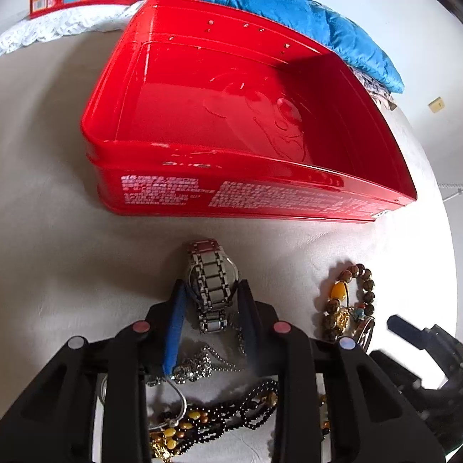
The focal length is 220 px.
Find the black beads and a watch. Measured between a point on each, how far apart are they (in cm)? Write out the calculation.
Black beads: pixel (239, 409), depth ≈ 10.8 cm
Watch: pixel (212, 285), depth ≈ 11.4 cm
Offset in the image plane ≈ 8.9 cm
Depth offset = 11.4 − 10.8 = 0.6 cm
Total distance = √(offset in the image plane² + depth offset²) = √(8.9² + 0.6²) = 8.9 cm
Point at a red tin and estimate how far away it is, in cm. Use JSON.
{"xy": [246, 199], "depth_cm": 11.5}
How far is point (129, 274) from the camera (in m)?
0.116
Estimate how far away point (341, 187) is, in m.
0.105
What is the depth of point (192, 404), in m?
0.104
